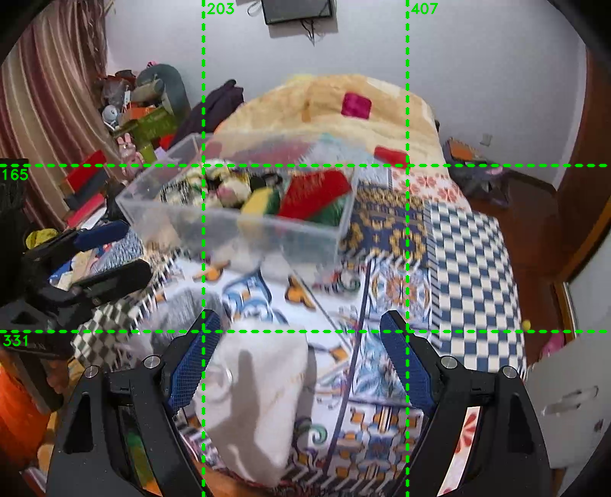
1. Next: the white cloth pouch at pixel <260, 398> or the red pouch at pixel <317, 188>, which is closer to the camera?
the white cloth pouch
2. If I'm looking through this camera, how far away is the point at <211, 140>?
approximately 30.2 cm
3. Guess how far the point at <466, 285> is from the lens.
approximately 19.9 cm
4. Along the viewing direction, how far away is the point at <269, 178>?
approximately 30.6 cm
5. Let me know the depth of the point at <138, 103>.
approximately 121.4 cm
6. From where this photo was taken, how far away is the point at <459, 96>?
approximately 97.2 cm
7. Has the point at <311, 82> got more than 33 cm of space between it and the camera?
yes
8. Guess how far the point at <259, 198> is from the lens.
approximately 24.1 cm
